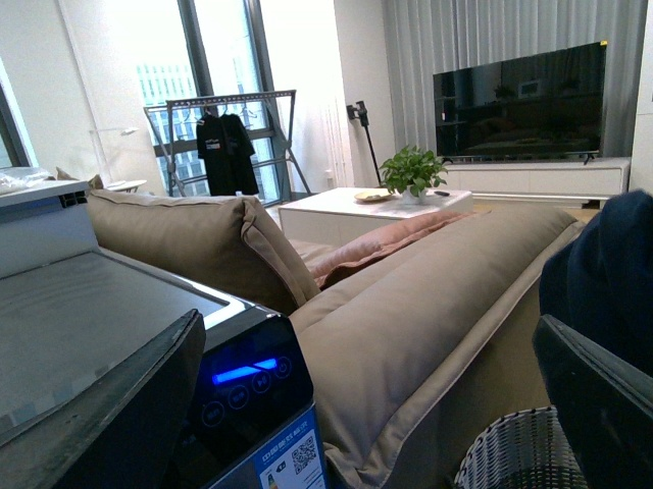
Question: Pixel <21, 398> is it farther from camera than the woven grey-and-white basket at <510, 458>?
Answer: No.

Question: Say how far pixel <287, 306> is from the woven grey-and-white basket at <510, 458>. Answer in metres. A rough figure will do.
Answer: 0.53 m.

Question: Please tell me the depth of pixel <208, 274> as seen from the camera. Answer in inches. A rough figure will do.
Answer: 30 in.

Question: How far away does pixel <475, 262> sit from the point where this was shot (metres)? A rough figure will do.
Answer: 0.77 m.

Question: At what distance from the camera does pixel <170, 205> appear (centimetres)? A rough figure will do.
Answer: 86 cm.

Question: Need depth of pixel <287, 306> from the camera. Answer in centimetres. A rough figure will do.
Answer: 79 cm.

